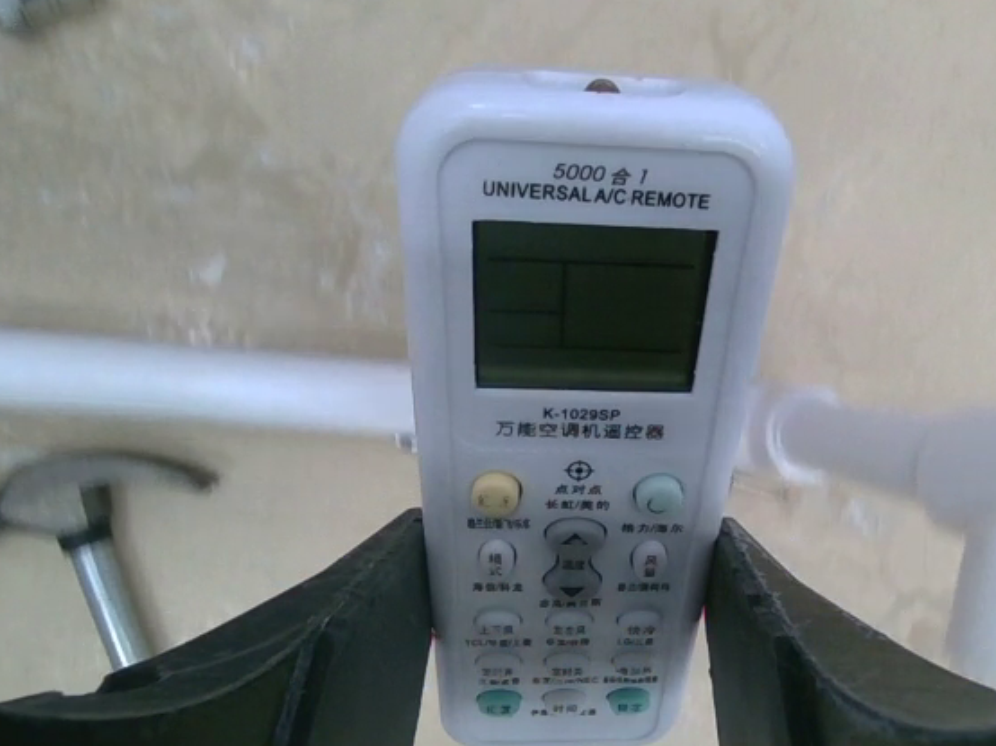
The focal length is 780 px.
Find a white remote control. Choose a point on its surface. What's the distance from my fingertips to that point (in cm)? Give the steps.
Where the fingertips would meet: pixel (572, 531), depth ≈ 14.8 cm
White remote control: pixel (595, 364), depth ≈ 10.6 cm
Ahead = object depth - fingertip depth = 10.6 - 14.8 = -4.2 cm
Right of the fingertips ≈ 0.5 cm
Down from the fingertips ≈ -3.0 cm
Straight-line distance = √(ahead² + right² + down²) = √((-4.2)² + 0.5² + (-3.0)²) = 5.2 cm
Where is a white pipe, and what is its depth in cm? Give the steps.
Position in the image: (130, 385)
Edge pixels: (122, 418), (128, 341)
Span in the image = √((128 - 122)² + (418 - 341)²) = 77 px
Real span ≈ 2.5 cm
Depth = focal length × real span / span in the image = 780 × 2.5 / 77 = 25.3 cm
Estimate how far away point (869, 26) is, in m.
0.317
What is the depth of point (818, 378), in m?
0.323
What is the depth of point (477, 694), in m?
0.142
